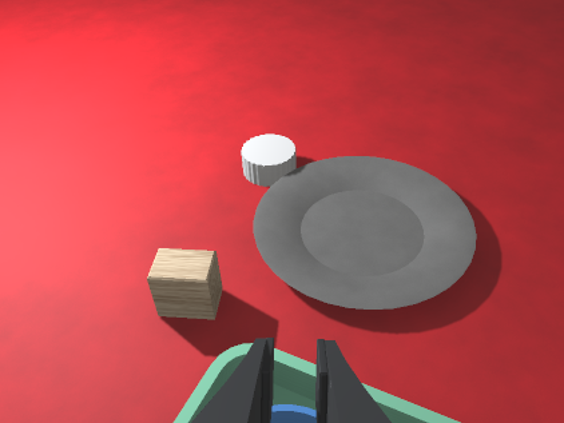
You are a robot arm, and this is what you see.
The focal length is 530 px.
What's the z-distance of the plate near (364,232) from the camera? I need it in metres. The depth of the plate near (364,232) is 0.441 m.
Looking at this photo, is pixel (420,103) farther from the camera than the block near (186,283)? Yes.
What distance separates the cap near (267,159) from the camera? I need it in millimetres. Along the camera's viewing axis, the cap near (267,159) is 487 mm out.
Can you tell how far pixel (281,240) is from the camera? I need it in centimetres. Along the camera's viewing axis, pixel (281,240) is 42.8 cm out.
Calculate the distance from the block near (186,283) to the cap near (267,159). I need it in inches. The estimated distance from the cap near (267,159) to the block near (186,283) is 6.6 in.
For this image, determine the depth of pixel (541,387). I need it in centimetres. The distance between the lens and pixel (541,387) is 33.8 cm.
